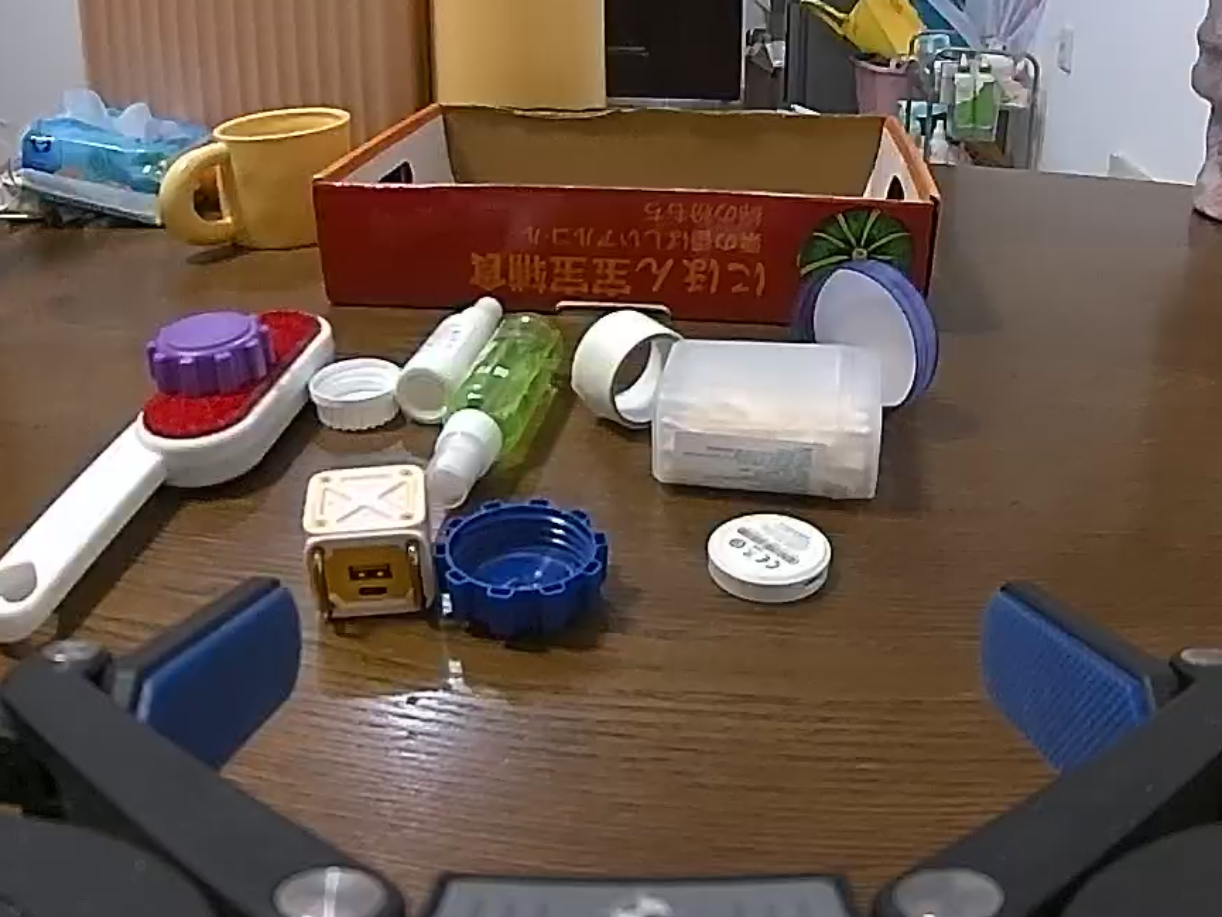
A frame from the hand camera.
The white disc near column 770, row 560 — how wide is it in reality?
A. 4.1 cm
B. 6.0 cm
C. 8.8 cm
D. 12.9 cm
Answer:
A
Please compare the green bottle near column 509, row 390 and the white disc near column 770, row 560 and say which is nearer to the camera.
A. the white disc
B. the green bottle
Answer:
A
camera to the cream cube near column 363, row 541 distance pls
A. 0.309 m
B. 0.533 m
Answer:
A
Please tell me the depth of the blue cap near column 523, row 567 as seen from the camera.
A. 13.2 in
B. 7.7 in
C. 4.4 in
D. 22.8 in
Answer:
A
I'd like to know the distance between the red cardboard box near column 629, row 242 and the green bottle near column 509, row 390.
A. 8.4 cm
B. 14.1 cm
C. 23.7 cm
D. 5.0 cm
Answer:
B
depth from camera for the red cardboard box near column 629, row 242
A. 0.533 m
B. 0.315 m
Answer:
A
